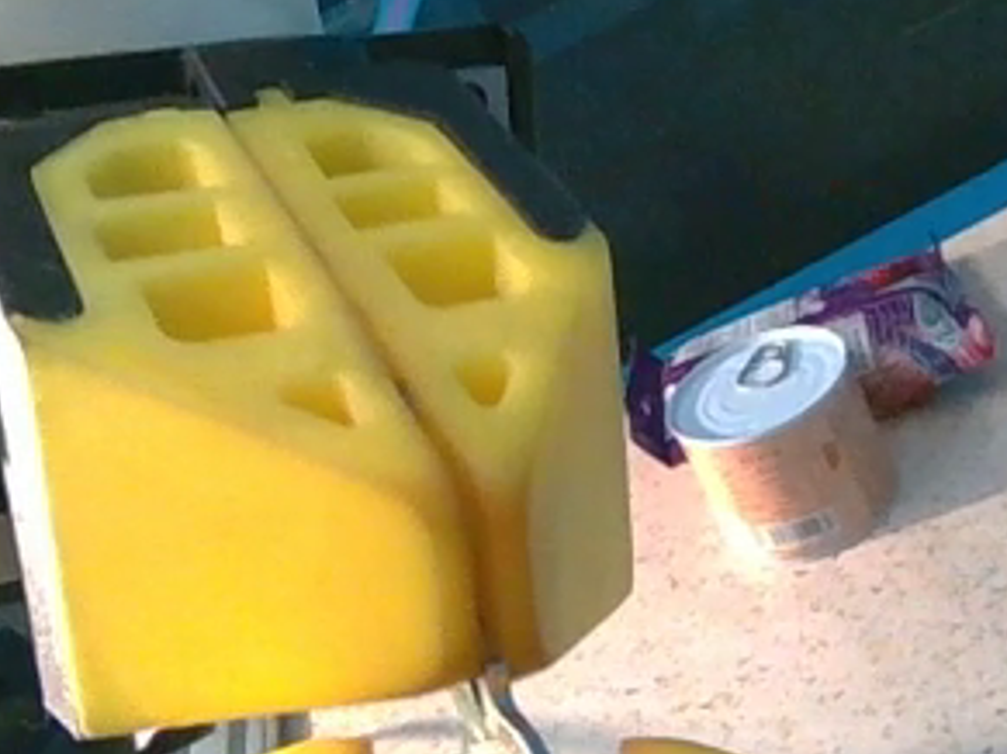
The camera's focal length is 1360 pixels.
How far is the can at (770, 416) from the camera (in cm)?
55.1
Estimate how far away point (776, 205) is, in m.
0.75
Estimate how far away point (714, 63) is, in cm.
72.1
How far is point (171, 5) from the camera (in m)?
0.16
